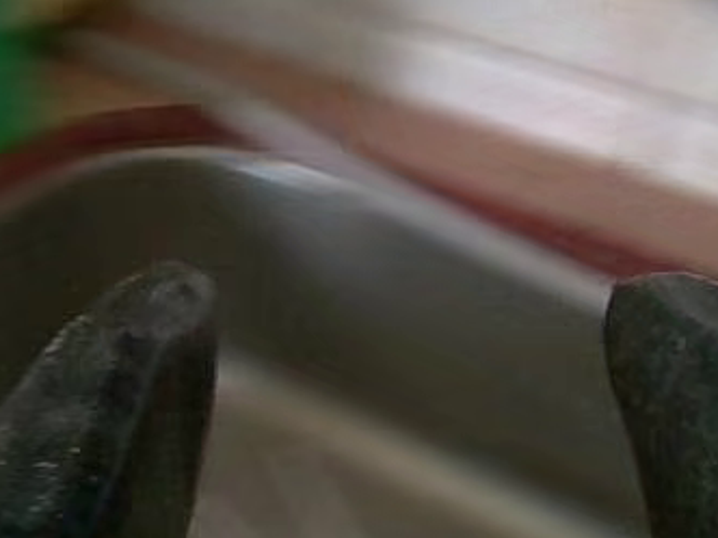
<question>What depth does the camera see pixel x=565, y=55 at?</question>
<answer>39.7 cm</answer>
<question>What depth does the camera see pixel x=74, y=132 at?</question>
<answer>40.4 cm</answer>
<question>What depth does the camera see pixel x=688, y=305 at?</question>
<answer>8.7 cm</answer>
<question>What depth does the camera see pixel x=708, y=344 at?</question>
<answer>7.9 cm</answer>
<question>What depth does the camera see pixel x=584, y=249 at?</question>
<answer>35.5 cm</answer>
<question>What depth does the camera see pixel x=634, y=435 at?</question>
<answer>9.3 cm</answer>
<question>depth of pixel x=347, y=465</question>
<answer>44.6 cm</answer>
